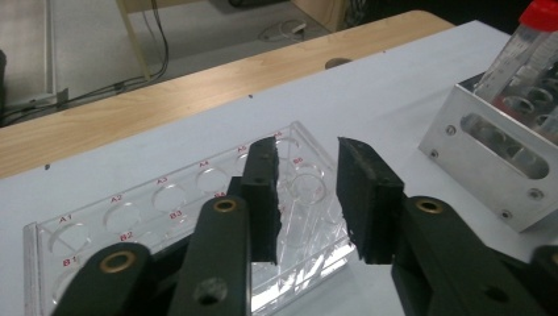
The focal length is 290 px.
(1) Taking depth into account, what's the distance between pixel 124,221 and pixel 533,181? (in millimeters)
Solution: 257 mm
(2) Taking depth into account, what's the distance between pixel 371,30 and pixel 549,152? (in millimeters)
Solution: 351 mm
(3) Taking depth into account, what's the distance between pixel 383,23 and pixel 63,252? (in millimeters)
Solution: 526 mm
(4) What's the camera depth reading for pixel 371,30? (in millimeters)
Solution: 464 mm
